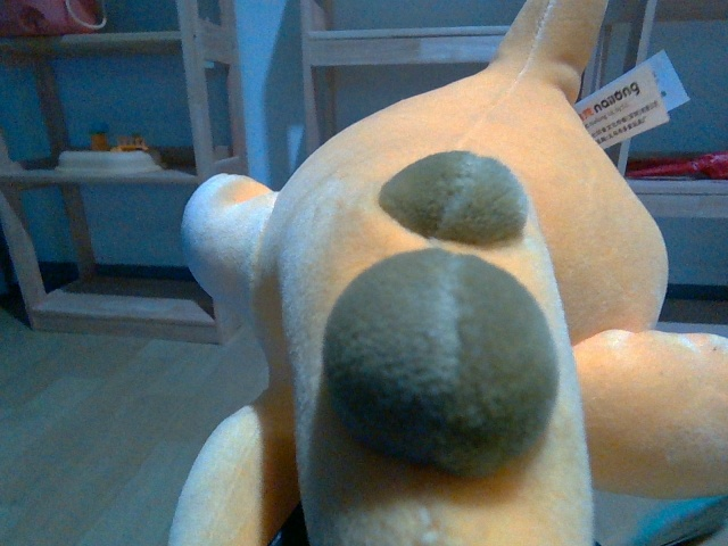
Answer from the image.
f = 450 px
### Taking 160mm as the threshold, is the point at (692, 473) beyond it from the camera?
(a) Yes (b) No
b

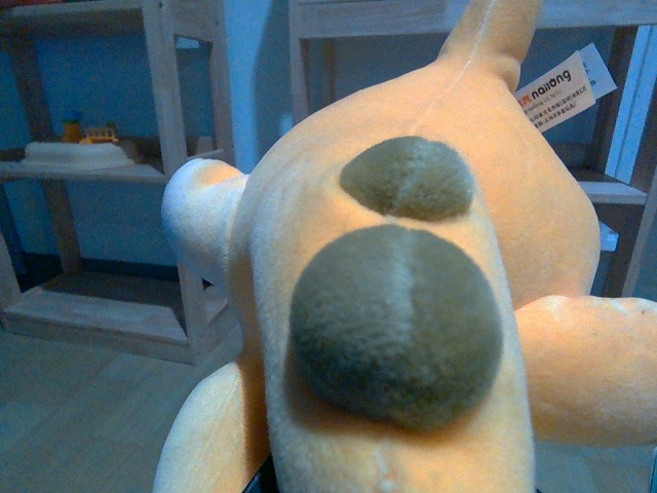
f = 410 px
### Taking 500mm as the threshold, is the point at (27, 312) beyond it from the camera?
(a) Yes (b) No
a

